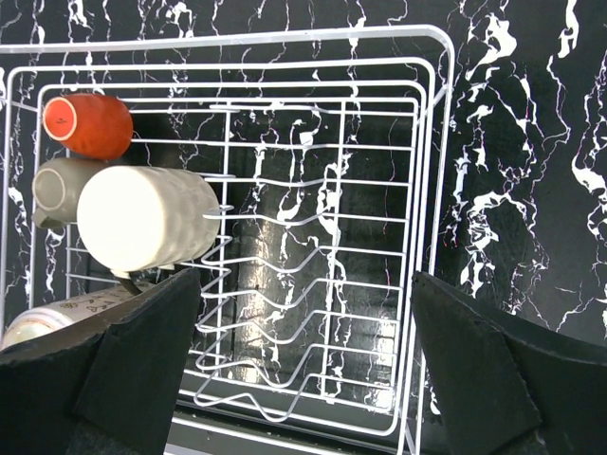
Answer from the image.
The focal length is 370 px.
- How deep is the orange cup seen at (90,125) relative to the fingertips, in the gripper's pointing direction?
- 20.8 cm
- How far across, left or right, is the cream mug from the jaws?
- 11.8 cm to the left
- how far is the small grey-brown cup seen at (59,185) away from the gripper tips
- 29.9 cm
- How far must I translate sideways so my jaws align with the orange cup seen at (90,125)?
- 19.4 cm to the left
